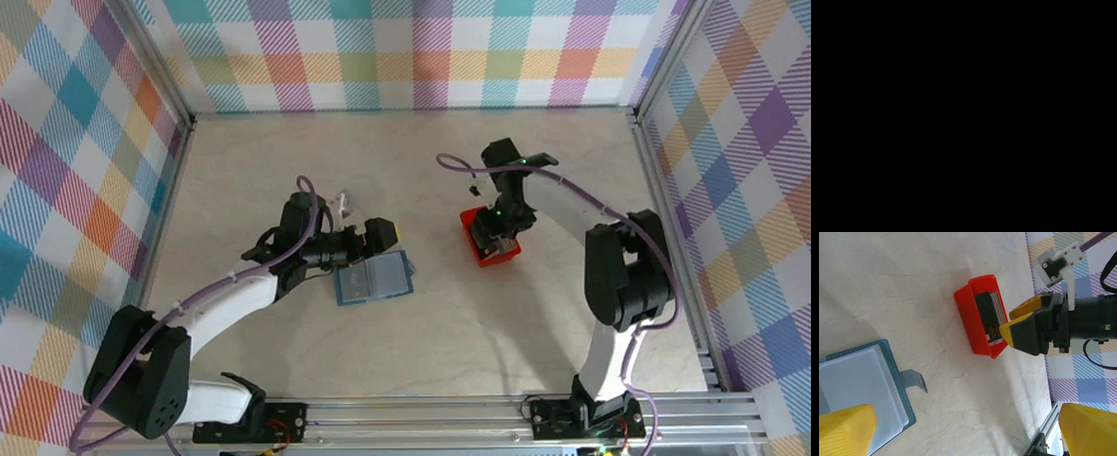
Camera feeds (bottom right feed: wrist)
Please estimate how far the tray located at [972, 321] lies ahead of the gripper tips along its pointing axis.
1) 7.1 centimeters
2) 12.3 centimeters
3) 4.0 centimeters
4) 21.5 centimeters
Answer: 4
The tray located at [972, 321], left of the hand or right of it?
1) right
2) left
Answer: 1
